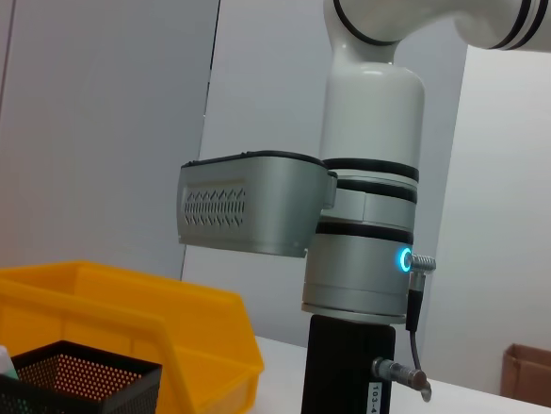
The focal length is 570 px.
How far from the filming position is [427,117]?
90.1 centimetres

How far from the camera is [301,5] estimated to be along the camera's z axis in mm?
929

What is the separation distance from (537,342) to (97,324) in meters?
2.62

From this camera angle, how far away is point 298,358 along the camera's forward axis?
771 mm

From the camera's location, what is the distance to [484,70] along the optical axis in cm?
256.1

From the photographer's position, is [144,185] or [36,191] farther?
[144,185]

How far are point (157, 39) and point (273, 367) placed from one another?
18.40 inches

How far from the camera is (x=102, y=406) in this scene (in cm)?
28.2

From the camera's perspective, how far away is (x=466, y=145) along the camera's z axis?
8.571ft

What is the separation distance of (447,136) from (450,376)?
2063mm

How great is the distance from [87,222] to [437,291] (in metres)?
2.25

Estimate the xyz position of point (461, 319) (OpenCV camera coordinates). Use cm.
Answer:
(86.5, 52.1, 267.5)

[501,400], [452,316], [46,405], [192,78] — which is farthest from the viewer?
[452,316]

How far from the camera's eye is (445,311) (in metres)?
2.68

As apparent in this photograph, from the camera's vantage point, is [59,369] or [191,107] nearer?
[59,369]

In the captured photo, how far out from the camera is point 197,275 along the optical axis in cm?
94.1

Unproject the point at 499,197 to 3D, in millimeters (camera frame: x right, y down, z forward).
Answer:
(1015, -43, 2612)

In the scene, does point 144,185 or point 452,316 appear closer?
point 144,185

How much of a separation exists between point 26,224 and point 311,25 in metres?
0.55

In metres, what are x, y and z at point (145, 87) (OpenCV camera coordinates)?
(-0.176, -0.163, 0.782)

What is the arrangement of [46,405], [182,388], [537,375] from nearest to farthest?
[46,405] → [182,388] → [537,375]

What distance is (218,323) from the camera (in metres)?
0.54

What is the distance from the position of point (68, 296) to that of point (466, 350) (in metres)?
2.53
